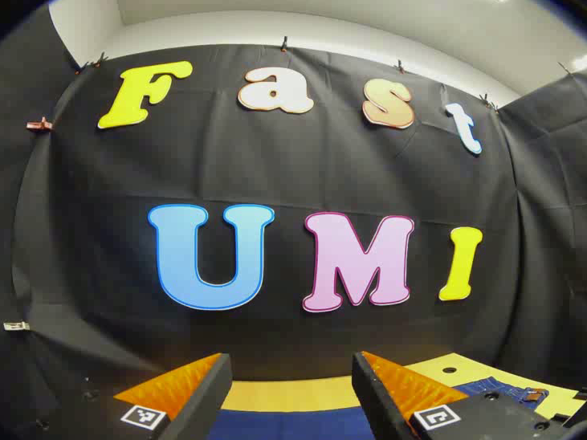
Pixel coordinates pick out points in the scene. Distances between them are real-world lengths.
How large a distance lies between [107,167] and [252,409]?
0.914m

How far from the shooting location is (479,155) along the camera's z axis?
84.5 centimetres

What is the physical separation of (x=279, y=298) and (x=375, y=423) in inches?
25.33

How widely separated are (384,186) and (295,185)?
0.274 meters

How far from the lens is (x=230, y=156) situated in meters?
0.686

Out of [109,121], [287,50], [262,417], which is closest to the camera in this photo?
[262,417]

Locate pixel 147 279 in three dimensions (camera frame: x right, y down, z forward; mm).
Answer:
(-412, 179, 631)

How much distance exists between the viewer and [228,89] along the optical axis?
702 millimetres

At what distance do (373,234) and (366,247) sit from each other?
0.051 m

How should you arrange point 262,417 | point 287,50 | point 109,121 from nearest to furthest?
point 262,417 < point 109,121 < point 287,50

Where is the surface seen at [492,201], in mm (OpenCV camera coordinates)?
(816, -110, 837)

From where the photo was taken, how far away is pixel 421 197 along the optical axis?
0.788 metres

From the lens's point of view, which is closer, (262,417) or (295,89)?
(262,417)

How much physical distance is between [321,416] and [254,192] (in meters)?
0.731

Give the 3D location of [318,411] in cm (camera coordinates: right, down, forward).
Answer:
(6.7, 60.3, 53.5)

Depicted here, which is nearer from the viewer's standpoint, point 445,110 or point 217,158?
point 217,158

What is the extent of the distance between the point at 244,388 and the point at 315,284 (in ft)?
1.569

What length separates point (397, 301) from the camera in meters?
0.762

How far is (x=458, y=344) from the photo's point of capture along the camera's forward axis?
2.694 ft

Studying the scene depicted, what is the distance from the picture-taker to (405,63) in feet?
2.952

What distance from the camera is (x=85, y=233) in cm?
59.4

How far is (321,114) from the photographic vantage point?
2.449 feet
